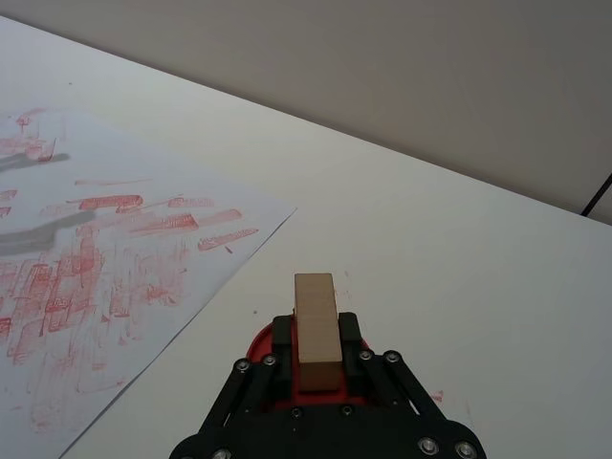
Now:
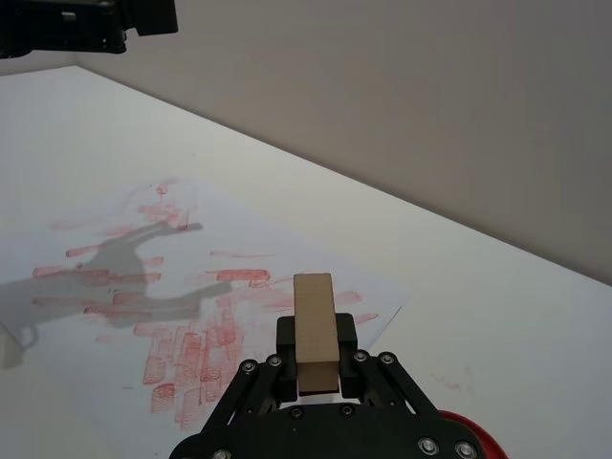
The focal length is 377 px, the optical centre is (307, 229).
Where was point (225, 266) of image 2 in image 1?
[90, 194]
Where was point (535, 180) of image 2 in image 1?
[428, 84]
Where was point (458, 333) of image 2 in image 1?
[342, 241]
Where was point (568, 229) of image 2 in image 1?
[463, 135]
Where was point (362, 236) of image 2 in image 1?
[253, 156]
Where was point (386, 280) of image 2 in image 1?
[273, 196]
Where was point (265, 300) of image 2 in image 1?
[133, 225]
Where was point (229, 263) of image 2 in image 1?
[95, 191]
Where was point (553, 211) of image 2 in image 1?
[448, 117]
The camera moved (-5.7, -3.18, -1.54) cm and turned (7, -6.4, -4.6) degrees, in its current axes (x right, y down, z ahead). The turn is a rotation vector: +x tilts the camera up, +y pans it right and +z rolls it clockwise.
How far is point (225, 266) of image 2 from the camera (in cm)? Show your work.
Match in image 1: (90, 194)
Lens distortion: small
Without the rotation = (90, 194) rotated by (-7, 6.4, 4.6) degrees = (145, 226)
Parallax in x = 145 - 225 = -80 px
Pixels from centre = 145 - 307 = -162 px
Depth = (focal length * move right - pixels from centre * move ahead) / parallax = (377 * (-5.7) - (-162) * (-1.54)) / (-80) = (-2148.9 - 249.48) / (-80) = -2398.38 / (-80) = 30.0 cm
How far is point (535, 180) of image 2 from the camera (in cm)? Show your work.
Match in image 1: (428, 84)
Lens distortion: small
Without the rotation = (428, 84) rotated by (-7, 6.4, 4.6) degrees = (480, 141)
Parallax in x = 480 - 535 = -55 px
Pixels from centre = 480 - 307 = 173 px
Depth = (focal length * move right - pixels from centre * move ahead) / parallax = (377 * (-5.7) - 173 * (-1.54)) / (-55) = (-2148.9 - (-266.42)) / (-55) = -1882.48 / (-55) = 34.2 cm
